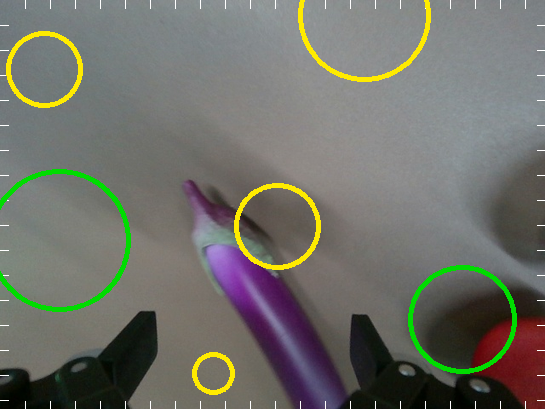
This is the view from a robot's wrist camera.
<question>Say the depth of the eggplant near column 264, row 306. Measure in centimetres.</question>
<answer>20.4 centimeters</answer>
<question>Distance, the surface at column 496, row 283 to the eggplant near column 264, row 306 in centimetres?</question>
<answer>14.4 centimeters</answer>
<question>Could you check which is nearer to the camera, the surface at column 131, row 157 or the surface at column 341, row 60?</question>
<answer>the surface at column 341, row 60</answer>
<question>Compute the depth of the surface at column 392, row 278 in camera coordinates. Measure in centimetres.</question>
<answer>21.5 centimeters</answer>
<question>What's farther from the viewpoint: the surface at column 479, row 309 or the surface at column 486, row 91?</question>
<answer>the surface at column 479, row 309</answer>
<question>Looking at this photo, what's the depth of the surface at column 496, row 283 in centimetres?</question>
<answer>20.3 centimeters</answer>
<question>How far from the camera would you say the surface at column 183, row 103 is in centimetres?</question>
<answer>20.4 centimeters</answer>
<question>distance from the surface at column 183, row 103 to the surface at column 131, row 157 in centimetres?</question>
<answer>5.4 centimeters</answer>
